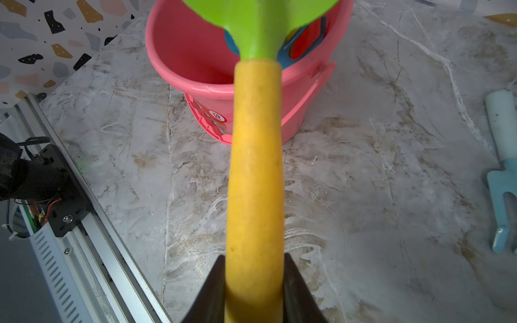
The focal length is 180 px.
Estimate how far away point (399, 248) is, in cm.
24.2
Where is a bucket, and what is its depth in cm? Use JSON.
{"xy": [191, 56], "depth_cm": 25.4}
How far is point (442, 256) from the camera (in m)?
0.231
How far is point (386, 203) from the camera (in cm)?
26.2
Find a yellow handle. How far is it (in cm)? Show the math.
Pixel: (257, 274)
Opposite edges: (228, 190), (283, 191)
Size in pixels = sqrt((283 - 228)^2 + (191 - 190)^2) = 55 px
Actual size: about 2.0 cm
Depth = focal length * actual size / size in pixels = 180 * 2.0 / 55 = 6.5 cm
